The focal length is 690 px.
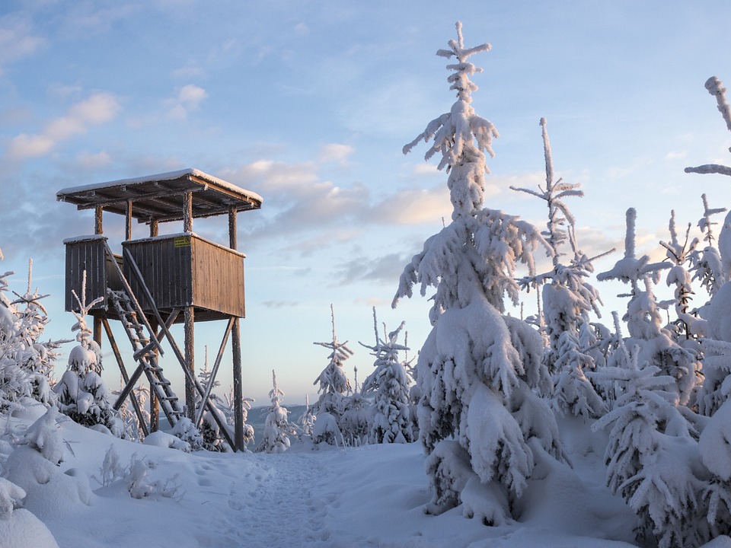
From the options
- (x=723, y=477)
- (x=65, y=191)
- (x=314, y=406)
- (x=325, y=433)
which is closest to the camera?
(x=723, y=477)

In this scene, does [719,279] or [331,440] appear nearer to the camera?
[719,279]

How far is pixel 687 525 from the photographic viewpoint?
7280 mm

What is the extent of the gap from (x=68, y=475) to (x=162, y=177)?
11.4m

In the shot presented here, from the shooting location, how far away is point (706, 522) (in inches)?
288

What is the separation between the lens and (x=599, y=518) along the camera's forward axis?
8686 mm

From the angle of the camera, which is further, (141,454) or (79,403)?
(79,403)

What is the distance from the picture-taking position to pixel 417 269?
10.3 meters

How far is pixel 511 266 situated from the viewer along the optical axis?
977 centimetres

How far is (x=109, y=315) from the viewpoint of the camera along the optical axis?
68.5 feet

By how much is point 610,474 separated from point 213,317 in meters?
16.5

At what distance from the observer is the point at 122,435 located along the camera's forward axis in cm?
1805

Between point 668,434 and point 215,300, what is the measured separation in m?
15.0

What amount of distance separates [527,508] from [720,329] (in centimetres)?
345

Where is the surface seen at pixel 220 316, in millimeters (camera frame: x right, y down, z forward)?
(-4784, 1392, 22507)

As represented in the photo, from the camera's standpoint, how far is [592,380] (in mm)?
14000

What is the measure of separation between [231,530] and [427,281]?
461cm

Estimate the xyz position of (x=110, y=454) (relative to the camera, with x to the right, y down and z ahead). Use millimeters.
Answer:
(-4194, 2956, 11116)

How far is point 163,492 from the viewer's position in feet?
33.8

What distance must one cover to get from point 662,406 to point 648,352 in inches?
172

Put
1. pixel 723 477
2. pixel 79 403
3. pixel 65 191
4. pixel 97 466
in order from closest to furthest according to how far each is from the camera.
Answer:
pixel 723 477 → pixel 97 466 → pixel 79 403 → pixel 65 191

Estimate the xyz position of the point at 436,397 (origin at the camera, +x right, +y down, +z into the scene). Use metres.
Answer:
(1.01, 1.76, 9.87)

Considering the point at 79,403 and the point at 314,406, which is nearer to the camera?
the point at 79,403
